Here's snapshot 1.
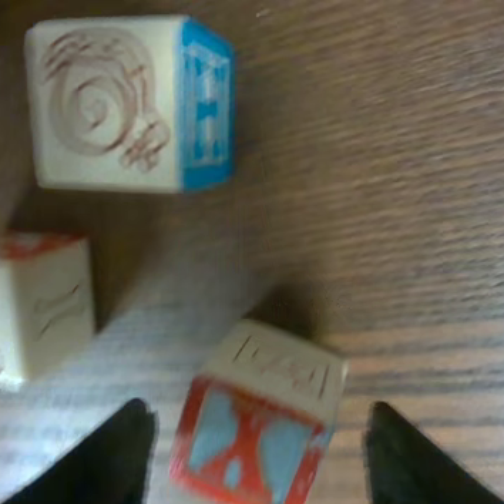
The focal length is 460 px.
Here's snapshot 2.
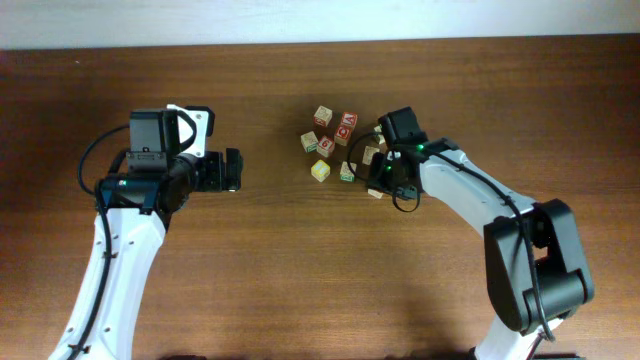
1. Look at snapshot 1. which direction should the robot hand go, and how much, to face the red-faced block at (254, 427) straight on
left 0.0 centimeters, down 0.3 centimeters
